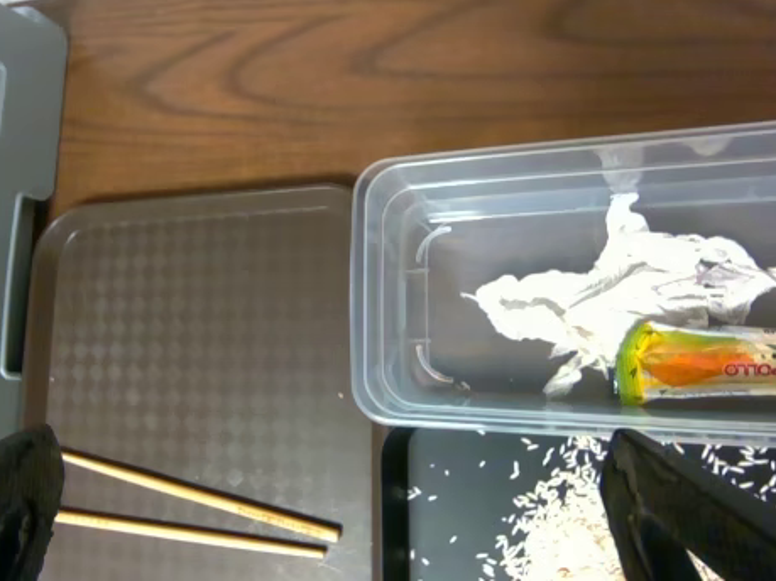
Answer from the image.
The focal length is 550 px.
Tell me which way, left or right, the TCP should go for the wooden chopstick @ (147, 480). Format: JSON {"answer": "left"}
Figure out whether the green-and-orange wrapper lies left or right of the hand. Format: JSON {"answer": "right"}
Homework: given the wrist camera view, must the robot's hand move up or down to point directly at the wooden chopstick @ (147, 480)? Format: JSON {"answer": "down"}
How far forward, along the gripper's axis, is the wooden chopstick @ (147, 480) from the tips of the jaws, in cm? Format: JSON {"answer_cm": 23.4}
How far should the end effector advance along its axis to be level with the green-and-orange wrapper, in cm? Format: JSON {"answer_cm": 16.6}
